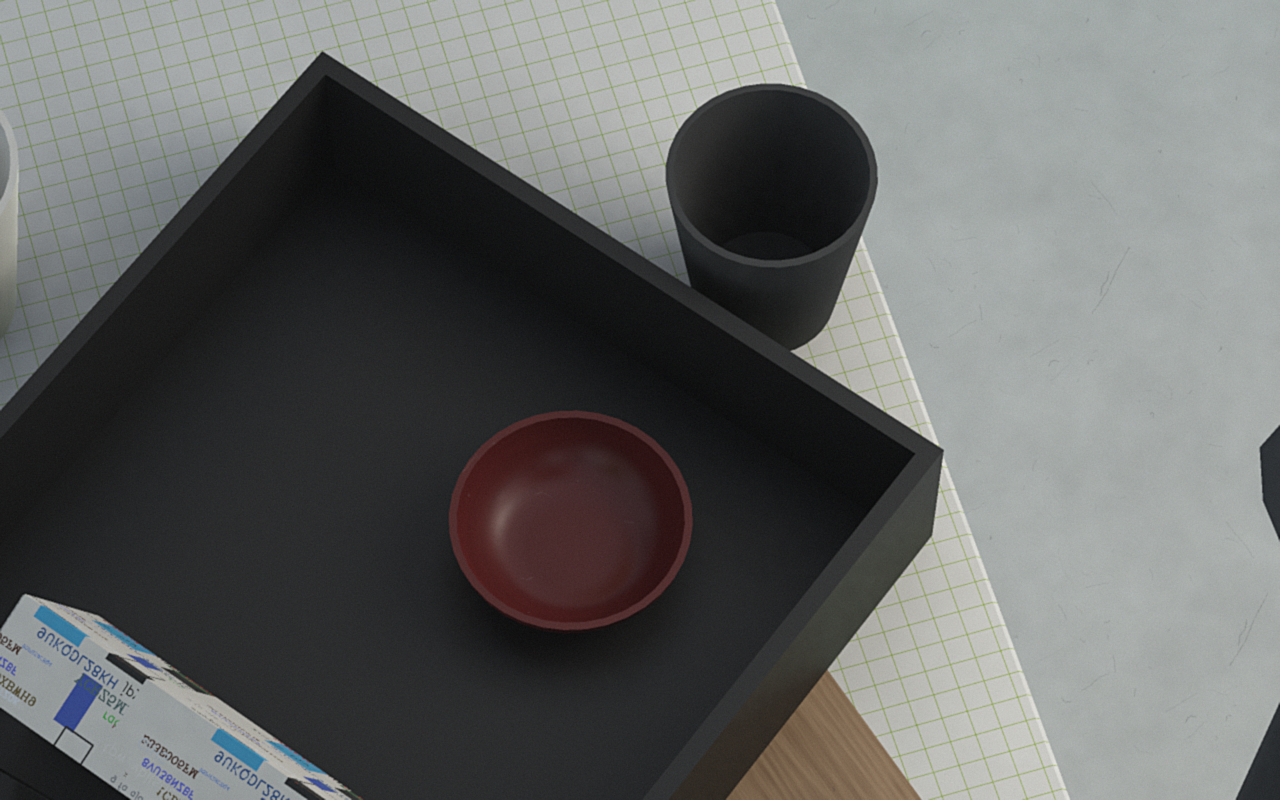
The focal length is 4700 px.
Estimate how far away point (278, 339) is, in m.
1.890
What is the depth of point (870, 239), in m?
2.854
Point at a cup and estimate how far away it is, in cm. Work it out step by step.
Location: (771, 204)
Edges: (722, 307), (804, 88)
Apparent size = √((804 - 722)² + (307 - 88)²) = 234 px
Real size ≈ 9.2 cm
Depth = focal length × real size / apparent size = 4700 × 9.2 / 234 = 184.8 cm
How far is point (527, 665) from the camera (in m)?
1.825
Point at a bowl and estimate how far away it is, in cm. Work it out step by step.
Location: (570, 521)
Edges: (449, 522), (692, 522)
Apparent size = 692 - 449 = 243 px
Real size ≈ 9.4 cm
Depth = focal length × real size / apparent size = 4700 × 9.4 / 243 = 181.8 cm
